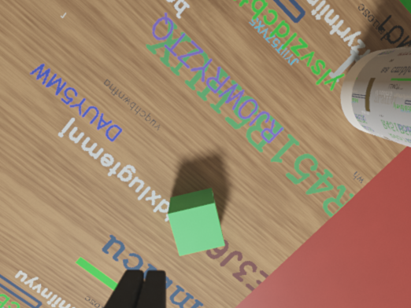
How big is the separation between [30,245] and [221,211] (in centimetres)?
13.0

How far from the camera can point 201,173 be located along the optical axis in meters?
0.22

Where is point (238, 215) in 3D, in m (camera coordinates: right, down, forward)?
(0.022, 0.041, 0.229)

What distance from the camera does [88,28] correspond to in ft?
0.66

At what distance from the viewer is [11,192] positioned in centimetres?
21.9

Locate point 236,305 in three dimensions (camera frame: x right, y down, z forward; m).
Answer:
(0.022, 0.110, 0.245)

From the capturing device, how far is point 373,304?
250 millimetres

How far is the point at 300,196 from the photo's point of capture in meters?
0.23

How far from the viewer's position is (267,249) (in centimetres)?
23.6

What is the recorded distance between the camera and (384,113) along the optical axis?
6.59 inches

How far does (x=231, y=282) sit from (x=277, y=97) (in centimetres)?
13.1

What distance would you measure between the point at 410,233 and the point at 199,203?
0.497 ft

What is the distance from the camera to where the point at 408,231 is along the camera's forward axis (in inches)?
9.34

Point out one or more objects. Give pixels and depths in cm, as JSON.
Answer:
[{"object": "cube", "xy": [195, 222], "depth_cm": 19.9}]

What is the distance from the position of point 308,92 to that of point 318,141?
0.03m
